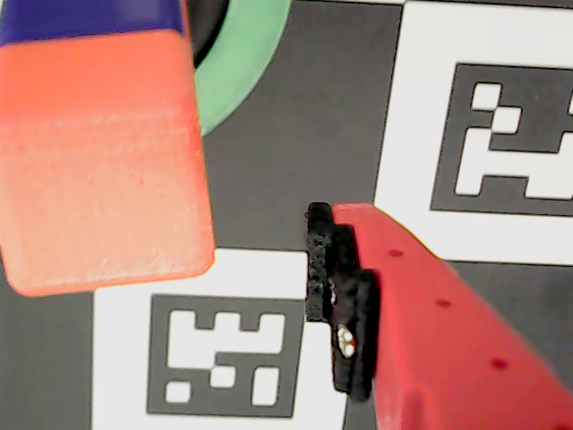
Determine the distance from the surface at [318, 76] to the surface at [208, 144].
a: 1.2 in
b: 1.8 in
a
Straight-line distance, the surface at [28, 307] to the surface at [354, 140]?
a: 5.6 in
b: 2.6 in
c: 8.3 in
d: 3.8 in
d
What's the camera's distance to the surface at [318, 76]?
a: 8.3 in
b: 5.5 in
b
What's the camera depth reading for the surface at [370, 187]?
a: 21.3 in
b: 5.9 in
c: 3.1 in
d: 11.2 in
b
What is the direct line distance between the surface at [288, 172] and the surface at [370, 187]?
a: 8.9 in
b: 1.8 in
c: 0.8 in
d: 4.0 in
c
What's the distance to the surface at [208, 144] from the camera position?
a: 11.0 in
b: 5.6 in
b
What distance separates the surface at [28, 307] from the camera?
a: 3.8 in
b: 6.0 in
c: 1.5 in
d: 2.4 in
b
